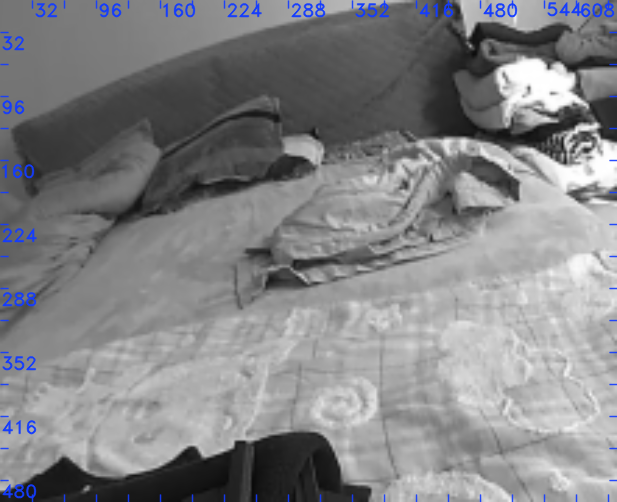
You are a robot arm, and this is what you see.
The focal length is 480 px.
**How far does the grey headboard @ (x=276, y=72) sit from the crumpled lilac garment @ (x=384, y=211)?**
4.5 ft

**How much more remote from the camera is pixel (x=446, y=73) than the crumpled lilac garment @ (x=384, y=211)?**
3.5 ft

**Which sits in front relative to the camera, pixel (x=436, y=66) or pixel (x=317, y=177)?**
pixel (x=317, y=177)

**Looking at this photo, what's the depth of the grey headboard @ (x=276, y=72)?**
6.3 ft

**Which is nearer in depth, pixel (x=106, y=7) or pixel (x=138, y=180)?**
pixel (x=138, y=180)

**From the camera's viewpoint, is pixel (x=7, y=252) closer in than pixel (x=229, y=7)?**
yes

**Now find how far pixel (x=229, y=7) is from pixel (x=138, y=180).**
3.2 ft

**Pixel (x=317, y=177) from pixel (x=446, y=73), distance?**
2.7 ft

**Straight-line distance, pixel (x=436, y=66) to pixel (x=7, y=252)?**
5.6 ft

